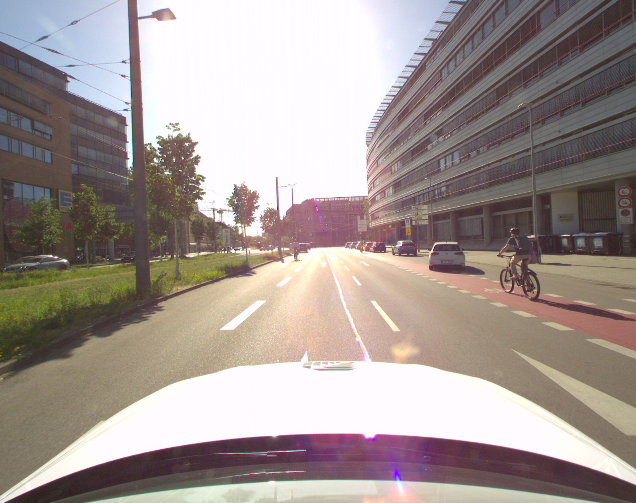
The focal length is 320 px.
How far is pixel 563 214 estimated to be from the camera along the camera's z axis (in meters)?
22.9

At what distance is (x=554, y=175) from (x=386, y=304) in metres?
20.8

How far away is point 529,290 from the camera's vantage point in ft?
26.4

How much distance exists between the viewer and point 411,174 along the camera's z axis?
1750 inches

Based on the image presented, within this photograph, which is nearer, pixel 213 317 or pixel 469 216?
pixel 213 317

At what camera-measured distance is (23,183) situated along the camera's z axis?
1560 inches

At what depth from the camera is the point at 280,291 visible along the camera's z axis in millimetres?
10447

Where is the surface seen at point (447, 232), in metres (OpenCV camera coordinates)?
(15.49, -2.24, 37.60)

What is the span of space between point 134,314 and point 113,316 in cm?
75

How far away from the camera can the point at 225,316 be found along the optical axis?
7.00m

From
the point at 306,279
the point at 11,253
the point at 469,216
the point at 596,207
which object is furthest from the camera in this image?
the point at 11,253

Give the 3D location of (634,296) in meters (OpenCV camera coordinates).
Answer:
(7.89, 1.10, 7.83)

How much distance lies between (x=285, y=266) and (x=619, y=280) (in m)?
15.9

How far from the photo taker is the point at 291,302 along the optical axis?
8392mm

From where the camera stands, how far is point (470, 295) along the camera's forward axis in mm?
8738

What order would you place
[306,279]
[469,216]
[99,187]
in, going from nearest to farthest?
1. [306,279]
2. [469,216]
3. [99,187]

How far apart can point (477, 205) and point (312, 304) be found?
28.7 m

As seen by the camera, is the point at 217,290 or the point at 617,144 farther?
the point at 617,144

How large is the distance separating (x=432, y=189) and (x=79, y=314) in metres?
38.3

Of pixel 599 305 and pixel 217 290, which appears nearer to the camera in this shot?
pixel 599 305

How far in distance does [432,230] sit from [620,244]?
2402 centimetres

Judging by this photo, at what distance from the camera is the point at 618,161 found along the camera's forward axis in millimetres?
17184

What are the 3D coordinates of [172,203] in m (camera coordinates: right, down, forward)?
(-5.95, -1.93, 13.16)
